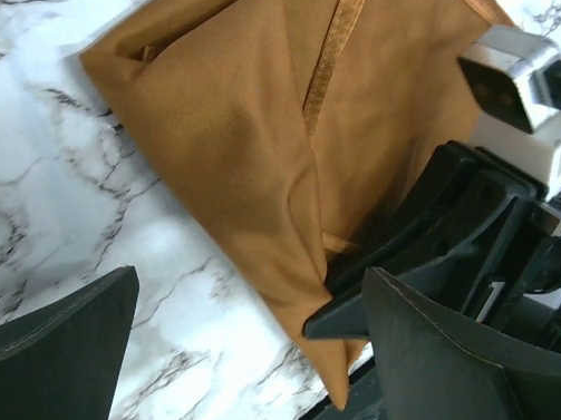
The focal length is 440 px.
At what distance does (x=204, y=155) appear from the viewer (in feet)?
0.519

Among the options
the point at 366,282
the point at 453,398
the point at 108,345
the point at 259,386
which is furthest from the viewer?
the point at 259,386

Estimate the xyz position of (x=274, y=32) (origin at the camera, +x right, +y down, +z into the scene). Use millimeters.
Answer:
(-2, -65, 161)

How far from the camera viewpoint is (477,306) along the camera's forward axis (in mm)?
216

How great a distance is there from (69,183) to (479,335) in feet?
0.422

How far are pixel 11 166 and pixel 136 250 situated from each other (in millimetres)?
55

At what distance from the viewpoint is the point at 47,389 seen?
0.088 metres

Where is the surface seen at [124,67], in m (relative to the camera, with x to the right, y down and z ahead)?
(-0.048, -0.044, 0.134)

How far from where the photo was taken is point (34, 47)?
0.409 ft

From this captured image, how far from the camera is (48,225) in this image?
0.144 metres

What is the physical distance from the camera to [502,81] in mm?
188

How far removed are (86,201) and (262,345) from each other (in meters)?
0.134

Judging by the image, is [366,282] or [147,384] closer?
[366,282]

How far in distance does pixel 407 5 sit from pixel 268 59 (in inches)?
4.18

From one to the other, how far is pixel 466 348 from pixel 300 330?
151 millimetres

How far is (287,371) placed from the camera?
0.266 m

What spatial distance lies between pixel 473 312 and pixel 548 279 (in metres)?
0.052

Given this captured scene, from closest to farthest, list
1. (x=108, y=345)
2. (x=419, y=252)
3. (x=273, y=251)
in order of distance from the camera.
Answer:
(x=108, y=345)
(x=273, y=251)
(x=419, y=252)

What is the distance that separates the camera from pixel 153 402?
20.1 centimetres

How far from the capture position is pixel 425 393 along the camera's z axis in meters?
0.094

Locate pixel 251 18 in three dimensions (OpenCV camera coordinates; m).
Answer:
(-0.010, -0.067, 0.154)

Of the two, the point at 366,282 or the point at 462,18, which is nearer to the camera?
the point at 366,282
